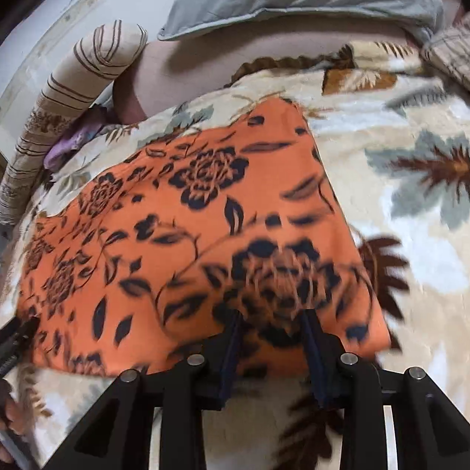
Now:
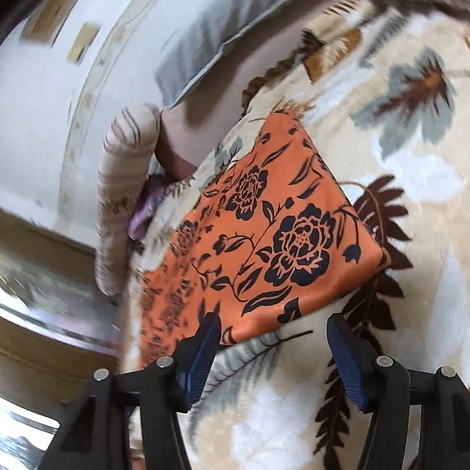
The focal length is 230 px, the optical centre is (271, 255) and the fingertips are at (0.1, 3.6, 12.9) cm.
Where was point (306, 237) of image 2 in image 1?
[291, 285]
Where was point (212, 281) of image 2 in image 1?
[123, 276]
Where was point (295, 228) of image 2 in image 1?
[274, 260]
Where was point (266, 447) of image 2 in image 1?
out of view
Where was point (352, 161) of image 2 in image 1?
[356, 201]
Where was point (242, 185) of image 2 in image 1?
[201, 161]
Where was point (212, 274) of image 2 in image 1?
[124, 265]
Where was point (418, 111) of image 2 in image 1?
[440, 188]
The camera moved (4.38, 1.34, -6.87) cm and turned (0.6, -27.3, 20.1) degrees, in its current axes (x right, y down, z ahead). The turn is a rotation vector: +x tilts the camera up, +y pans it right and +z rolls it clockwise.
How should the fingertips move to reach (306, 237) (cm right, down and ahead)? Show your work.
Same point in image 1: (291, 285)
Lens distortion: small
With the camera's turn undone = (291, 285) rotated by (-0.6, 27.3, -20.1) degrees = (426, 261)
Parallax in x = 426 - 306 = 120 px
Pixels from centre = 426 - 271 = 155 px
Depth = (focal length * move right - pixels from centre * move ahead) / parallax = (230 * 4.38 - 155 * (-6.87)) / 120 = (1007.4 - (-1064.85)) / 120 = 2072.25 / 120 = 17.3 cm
Right of the camera = (x - centre x) * depth / focal length = (306 - 271) * 17.3 / 230 = 2.6 cm
Down from the camera = (y - centre y) * depth / focal length = (237 - 255) * 17.3 / 230 = -1.4 cm
From the fingertips = (right, down, depth) - fingertips = (2.6, -1.4, 17.3) - (0.1, 3.6, 12.9) = (2.5, -5.0, 4.4) cm
Between the fingers? no
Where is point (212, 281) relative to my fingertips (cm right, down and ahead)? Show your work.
Same point in image 1: (123, 276)
Lens distortion: too large to triangulate
Depth by eye ~ 24.8 cm
Right of the camera = (x - centre x) * depth / focal length = (212 - 271) * 24.8 / 230 = -6.4 cm
Down from the camera = (y - centre y) * depth / focal length = (281 - 255) * 24.8 / 230 = 2.8 cm
From the fingertips = (right, down, depth) - fingertips = (-6.4, 2.8, 24.8) - (0.1, 3.6, 12.9) = (-6.5, -0.8, 11.9) cm
Between the fingers? no
